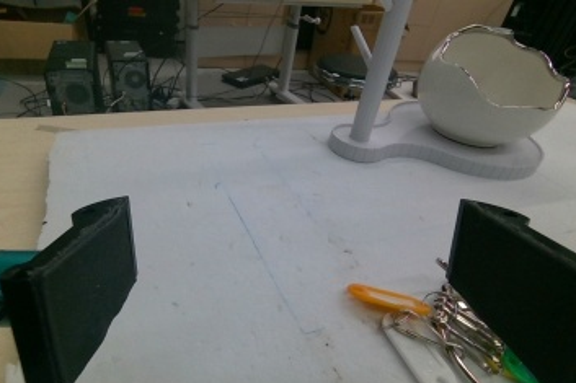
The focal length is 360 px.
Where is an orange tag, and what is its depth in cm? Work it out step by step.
Pixel: (387, 297)
Edges: (347, 292), (430, 311)
Size in pixels = sqrt((430 - 347)^2 + (311 - 292)^2) = 85 px
Physical size: about 4.8 cm
Distance from the camera = focal length * physical size / size in pixels = 360 * 4.8 / 85 = 20.3 cm
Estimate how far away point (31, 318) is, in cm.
5.5
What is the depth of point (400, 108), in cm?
44.7
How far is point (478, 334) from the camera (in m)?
0.194
